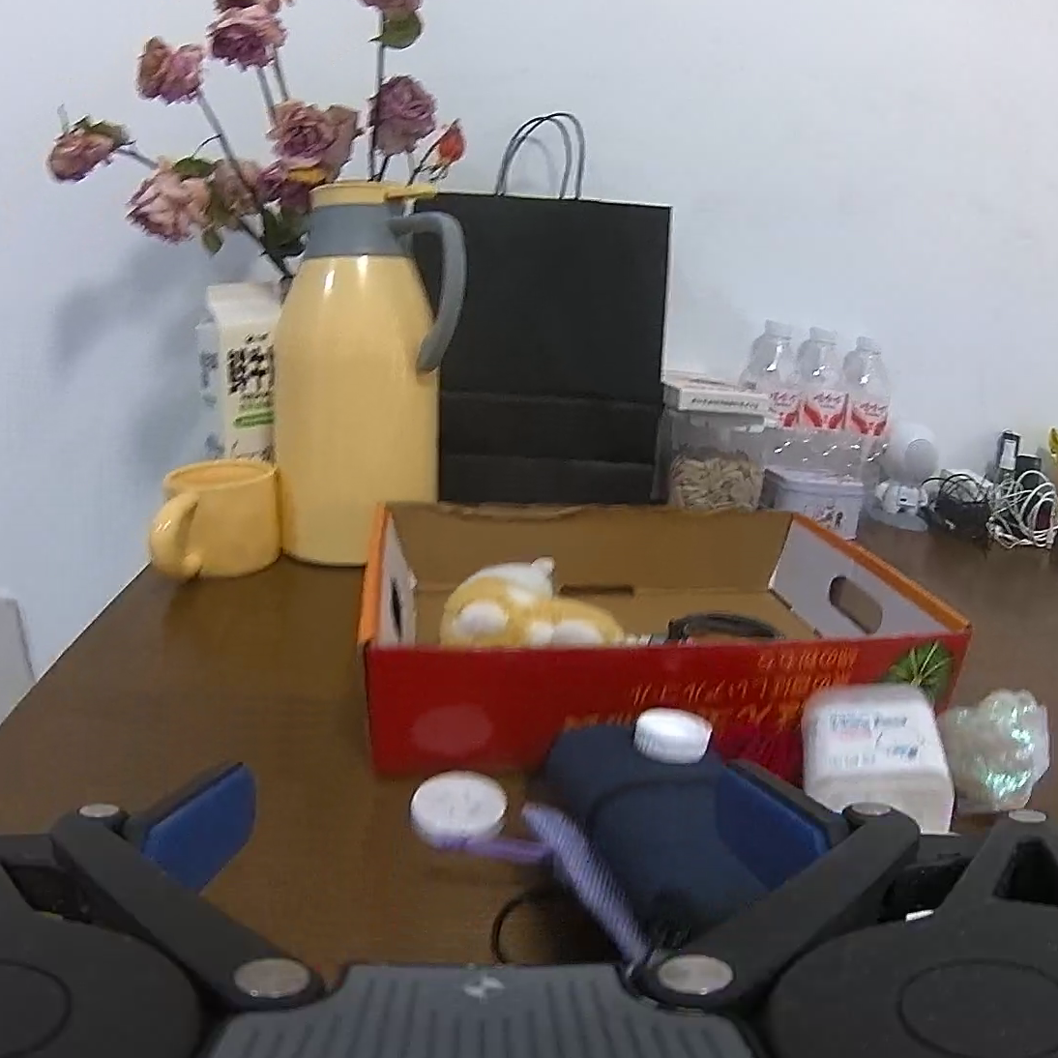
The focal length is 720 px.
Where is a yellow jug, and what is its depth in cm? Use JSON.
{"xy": [358, 342], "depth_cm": 52.4}
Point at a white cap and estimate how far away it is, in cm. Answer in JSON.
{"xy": [670, 735], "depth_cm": 27.0}
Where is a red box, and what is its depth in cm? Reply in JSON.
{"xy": [729, 551], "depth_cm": 54.8}
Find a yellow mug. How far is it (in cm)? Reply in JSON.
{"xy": [219, 521], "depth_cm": 53.8}
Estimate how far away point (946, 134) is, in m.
0.662
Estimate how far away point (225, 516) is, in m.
0.538
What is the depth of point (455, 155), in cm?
50.3
